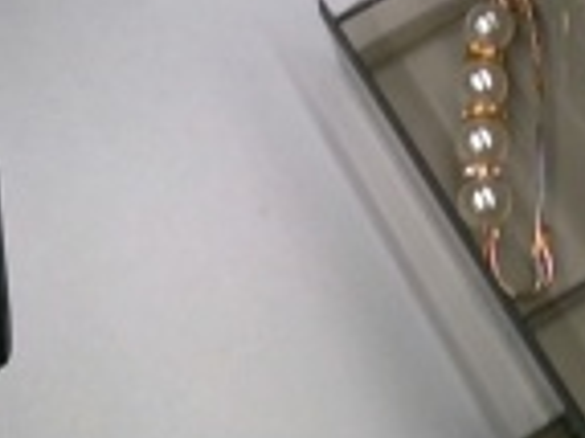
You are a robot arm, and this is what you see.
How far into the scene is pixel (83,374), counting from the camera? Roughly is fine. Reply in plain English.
The depth is 8 in.
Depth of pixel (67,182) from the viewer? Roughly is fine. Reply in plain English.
That's 9 in.
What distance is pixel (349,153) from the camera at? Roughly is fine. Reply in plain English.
Approximately 8 in.
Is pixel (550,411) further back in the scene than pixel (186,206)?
no
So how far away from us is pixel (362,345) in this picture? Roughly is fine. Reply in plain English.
It's 8 in away.
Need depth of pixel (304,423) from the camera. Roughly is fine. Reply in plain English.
About 8 in.
